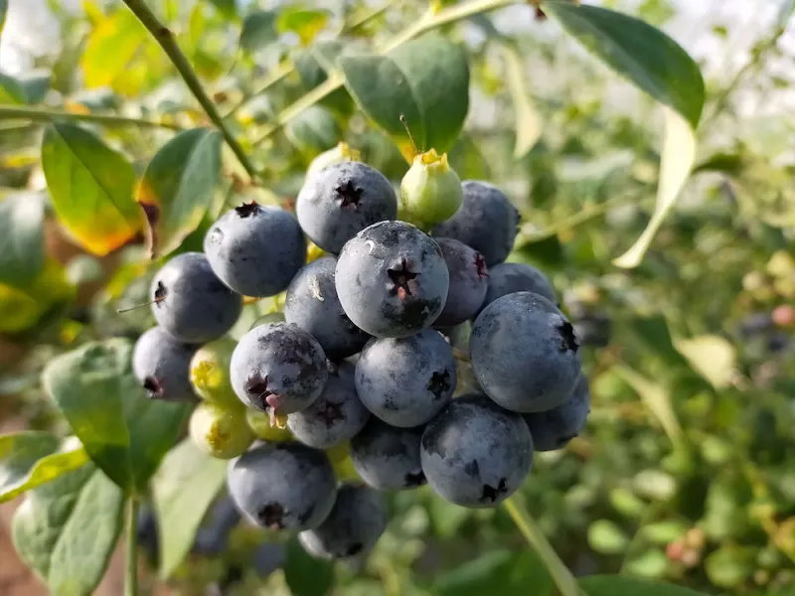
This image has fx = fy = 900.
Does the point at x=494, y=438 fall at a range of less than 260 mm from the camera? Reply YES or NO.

YES

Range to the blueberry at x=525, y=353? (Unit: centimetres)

Estimated at 12.2 cm.

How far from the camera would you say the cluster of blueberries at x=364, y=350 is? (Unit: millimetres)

It's roughly 129 mm from the lens.

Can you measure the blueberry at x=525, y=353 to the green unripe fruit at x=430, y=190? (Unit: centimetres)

approx 2.7 cm

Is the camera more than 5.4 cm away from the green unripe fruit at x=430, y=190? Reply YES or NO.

YES

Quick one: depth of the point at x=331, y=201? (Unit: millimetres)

The depth is 129 mm.

